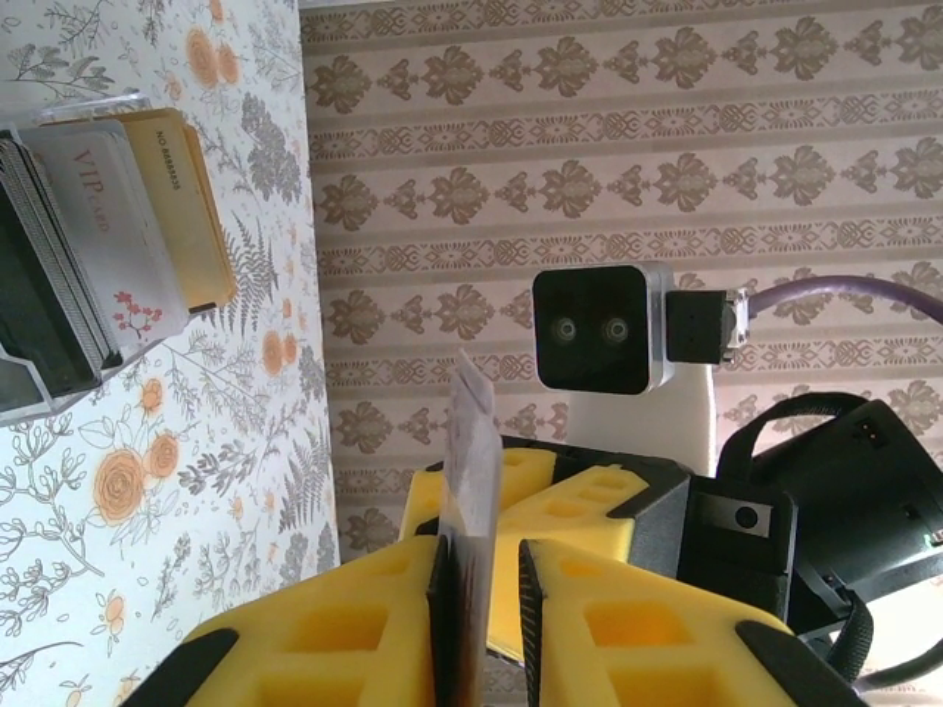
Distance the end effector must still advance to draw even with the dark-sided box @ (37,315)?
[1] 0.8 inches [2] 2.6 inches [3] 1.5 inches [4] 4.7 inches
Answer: [4]
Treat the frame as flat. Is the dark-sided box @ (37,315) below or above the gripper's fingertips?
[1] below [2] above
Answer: [2]
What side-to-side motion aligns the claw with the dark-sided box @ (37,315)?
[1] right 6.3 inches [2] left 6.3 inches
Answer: [2]
